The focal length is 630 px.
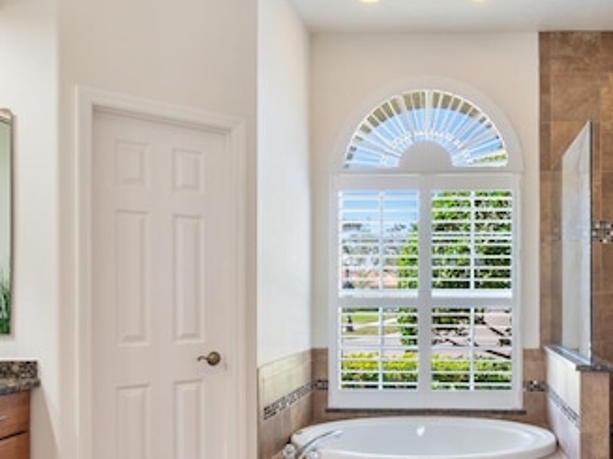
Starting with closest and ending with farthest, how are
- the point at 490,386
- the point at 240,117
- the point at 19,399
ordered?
the point at 19,399, the point at 240,117, the point at 490,386

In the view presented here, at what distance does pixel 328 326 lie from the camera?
13.3 feet

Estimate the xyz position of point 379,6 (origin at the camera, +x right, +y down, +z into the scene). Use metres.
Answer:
(0.45, -1.28, 3.80)

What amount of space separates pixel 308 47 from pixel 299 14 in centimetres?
29

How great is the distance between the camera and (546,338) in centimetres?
373

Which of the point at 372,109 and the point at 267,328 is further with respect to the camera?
the point at 372,109

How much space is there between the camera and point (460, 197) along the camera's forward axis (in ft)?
13.0

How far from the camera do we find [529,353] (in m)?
3.74

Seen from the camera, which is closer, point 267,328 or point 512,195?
point 267,328

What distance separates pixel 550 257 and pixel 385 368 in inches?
50.2

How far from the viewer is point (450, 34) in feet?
13.4

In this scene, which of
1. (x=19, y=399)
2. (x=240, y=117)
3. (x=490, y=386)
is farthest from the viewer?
(x=490, y=386)

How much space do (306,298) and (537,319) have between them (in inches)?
57.9

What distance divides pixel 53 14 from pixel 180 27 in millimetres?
501

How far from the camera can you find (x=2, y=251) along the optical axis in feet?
8.78

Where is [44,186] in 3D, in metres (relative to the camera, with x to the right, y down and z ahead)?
(-0.98, -0.15, 2.67)

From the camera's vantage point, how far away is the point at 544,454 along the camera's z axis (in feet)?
9.61

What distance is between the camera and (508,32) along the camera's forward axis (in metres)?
3.99

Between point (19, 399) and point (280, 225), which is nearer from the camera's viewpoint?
point (19, 399)

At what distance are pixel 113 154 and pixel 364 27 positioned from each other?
1972mm

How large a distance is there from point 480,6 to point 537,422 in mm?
2523

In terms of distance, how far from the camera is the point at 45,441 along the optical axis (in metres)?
2.57

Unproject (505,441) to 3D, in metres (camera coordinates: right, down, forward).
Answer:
(1.16, 1.24, 3.44)
